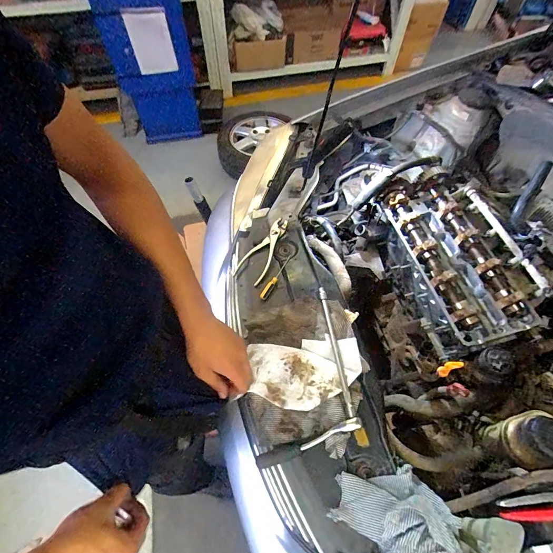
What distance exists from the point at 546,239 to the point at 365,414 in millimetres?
650

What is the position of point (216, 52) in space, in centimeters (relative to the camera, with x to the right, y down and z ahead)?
(-45.1, -167.8, 238.3)

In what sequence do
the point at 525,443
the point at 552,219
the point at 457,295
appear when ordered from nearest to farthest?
the point at 525,443
the point at 457,295
the point at 552,219

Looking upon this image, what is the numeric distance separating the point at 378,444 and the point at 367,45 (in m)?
2.696

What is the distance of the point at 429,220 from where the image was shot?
87.0cm

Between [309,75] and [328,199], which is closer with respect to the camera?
[328,199]

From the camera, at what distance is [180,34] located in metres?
1.887

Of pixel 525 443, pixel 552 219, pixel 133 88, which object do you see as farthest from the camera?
pixel 133 88

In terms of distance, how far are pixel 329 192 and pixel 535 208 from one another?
615mm

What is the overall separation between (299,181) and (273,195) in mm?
83

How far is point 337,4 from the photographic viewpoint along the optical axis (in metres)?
2.245

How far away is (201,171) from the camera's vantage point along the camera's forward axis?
7.295 feet

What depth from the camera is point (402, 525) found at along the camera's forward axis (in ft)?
1.583

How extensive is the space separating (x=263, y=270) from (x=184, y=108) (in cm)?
181.4

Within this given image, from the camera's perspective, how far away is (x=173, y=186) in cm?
236.6

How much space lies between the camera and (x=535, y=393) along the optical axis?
75.8 cm

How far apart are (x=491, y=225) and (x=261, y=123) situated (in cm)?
165.7

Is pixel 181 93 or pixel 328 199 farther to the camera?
pixel 181 93

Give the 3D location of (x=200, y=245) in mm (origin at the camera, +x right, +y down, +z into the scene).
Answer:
(-512, -207, 2141)

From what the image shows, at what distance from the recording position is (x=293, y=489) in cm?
57.5

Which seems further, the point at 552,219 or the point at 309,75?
the point at 309,75

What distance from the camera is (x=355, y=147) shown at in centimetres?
105.7

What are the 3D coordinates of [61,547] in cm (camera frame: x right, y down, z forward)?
(-23.6, 29.8, 34.9)
